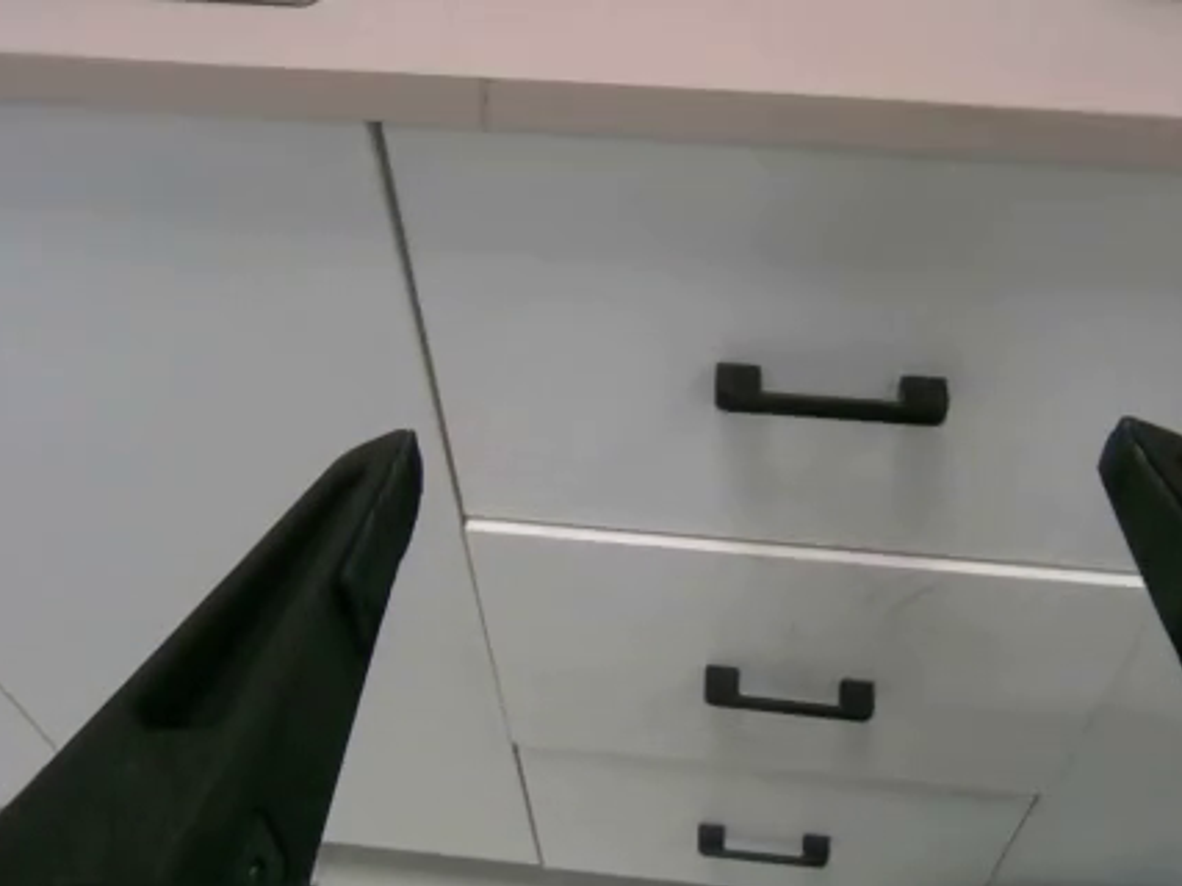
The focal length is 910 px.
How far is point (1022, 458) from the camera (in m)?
0.431
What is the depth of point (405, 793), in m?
0.699
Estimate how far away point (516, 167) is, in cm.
35.3
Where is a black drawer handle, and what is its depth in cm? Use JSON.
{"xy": [812, 848], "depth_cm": 70.0}
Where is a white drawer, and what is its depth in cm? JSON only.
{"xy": [917, 843], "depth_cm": 69.0}
